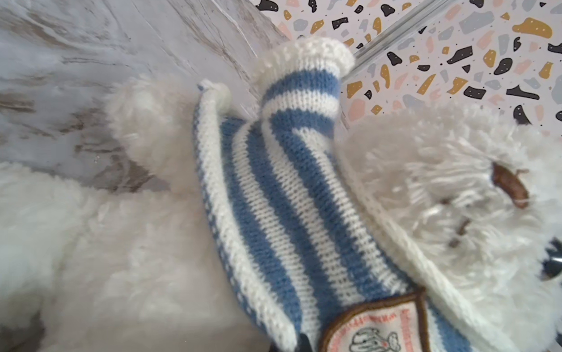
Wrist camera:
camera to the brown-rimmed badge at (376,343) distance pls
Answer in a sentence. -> The depth of the brown-rimmed badge at (376,343) is 8.5 cm.
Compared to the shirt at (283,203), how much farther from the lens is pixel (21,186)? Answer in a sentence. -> In this image, pixel (21,186) is behind the shirt at (283,203) by roughly 3.0 cm.
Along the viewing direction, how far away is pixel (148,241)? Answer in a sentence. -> Measured from the camera, pixel (148,241) is 11.9 cm away.
